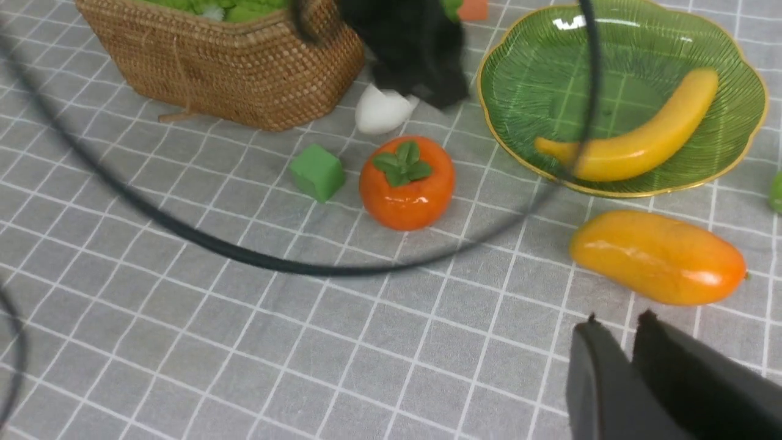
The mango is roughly 6 centimeters across.
